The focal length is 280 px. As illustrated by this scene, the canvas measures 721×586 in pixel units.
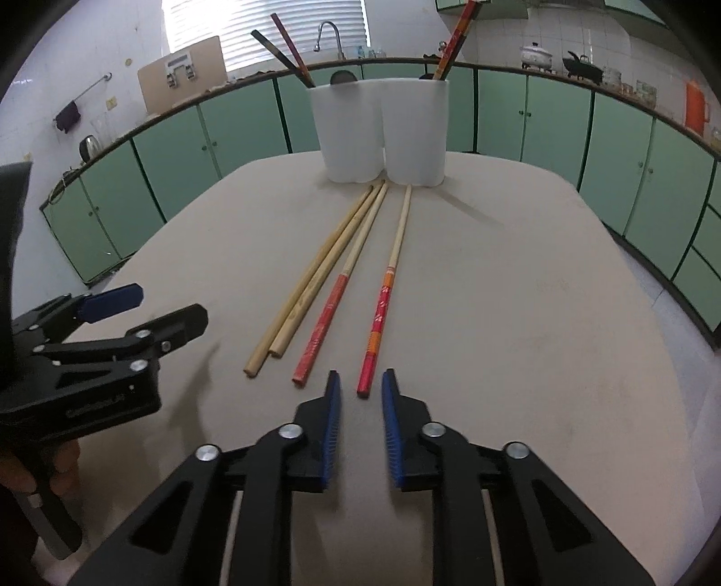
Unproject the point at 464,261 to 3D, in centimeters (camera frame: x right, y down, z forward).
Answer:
(7.2, -3.2, 18.0)

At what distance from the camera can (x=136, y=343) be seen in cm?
8.5

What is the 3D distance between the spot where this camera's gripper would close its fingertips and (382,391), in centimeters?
1.7

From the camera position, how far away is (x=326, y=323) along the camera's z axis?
15.1cm

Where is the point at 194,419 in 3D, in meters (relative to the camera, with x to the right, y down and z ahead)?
(-0.087, 0.059, 0.118)

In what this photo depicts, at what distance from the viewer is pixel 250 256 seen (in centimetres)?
21.6

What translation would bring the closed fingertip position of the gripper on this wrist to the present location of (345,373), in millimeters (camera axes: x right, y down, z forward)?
(-8, -4, 2)

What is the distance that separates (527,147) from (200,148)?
1917 millimetres

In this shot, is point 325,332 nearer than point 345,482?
No

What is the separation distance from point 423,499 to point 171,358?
165 millimetres

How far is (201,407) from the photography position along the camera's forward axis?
123mm

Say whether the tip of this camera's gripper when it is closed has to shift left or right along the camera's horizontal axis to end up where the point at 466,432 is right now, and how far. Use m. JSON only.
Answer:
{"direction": "right", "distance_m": 0.044}

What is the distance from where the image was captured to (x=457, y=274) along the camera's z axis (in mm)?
171

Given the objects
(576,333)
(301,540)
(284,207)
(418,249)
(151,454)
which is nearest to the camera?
(301,540)

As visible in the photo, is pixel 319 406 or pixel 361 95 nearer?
pixel 319 406

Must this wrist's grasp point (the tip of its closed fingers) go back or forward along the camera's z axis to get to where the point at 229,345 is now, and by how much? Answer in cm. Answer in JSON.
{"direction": "forward", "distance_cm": 2.2}

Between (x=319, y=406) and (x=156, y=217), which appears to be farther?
(x=156, y=217)

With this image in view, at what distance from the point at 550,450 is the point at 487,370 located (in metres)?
0.052

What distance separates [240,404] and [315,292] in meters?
0.082

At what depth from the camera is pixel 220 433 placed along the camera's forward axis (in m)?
0.113

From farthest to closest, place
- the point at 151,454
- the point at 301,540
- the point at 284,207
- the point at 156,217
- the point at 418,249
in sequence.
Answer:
the point at 156,217 → the point at 284,207 → the point at 418,249 → the point at 151,454 → the point at 301,540

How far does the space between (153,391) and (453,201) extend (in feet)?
0.889

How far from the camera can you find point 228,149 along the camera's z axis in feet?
3.965

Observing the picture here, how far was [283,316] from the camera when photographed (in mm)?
159

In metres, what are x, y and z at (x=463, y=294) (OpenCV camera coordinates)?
(0.062, -0.008, 0.159)

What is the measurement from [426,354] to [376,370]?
27 mm

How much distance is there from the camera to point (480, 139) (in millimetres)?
1636
